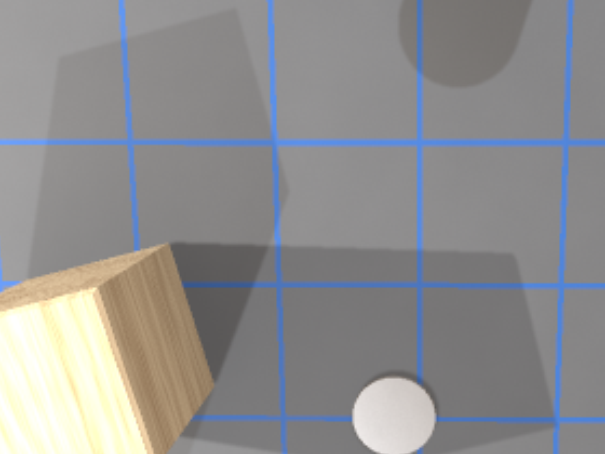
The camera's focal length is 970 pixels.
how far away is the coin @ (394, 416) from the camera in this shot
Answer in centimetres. Looking through the camera, the coin @ (394, 416) is about 28.5 cm away.
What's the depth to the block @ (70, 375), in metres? The block @ (70, 375) sits 0.230 m from the camera.
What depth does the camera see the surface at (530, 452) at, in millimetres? The surface at (530, 452) has a depth from the camera of 283 mm.
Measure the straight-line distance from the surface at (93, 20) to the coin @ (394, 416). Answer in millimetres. In the real scene, the surface at (93, 20) and the coin @ (394, 416) are separated by 141 mm, point to point.
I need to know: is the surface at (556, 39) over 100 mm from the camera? yes
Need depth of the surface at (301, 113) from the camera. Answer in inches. The camera sees the surface at (301, 113) at a depth of 10.9 in.
